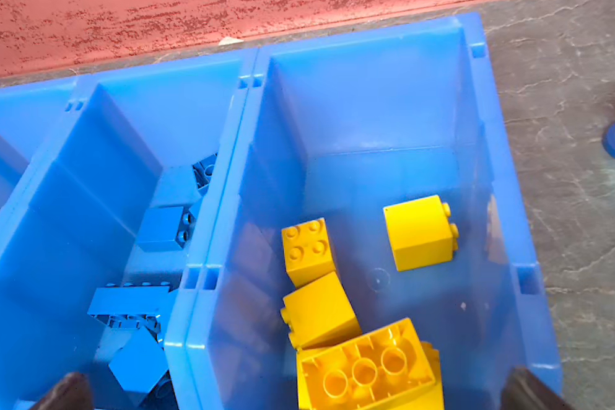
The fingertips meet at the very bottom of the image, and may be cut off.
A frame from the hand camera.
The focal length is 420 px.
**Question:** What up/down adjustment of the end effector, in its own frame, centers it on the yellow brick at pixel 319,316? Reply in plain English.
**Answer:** In the gripper's own frame, the vertical correction needed to align with the yellow brick at pixel 319,316 is 4.3 inches down.

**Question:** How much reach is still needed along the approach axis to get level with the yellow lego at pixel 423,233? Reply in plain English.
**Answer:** The remaining forward travel before the fingers are even with the yellow lego at pixel 423,233 is 6.5 inches.

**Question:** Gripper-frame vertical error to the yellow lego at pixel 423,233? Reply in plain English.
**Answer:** The gripper's vertical error to the yellow lego at pixel 423,233, expressed in its own frame, is 2.9 inches down.

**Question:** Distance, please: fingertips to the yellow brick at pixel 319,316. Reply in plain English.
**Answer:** The distance separating the yellow brick at pixel 319,316 from the fingertips is 6.7 inches.

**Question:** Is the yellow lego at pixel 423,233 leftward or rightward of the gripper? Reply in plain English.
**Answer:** Measured against the claw, the yellow lego at pixel 423,233 lies right.

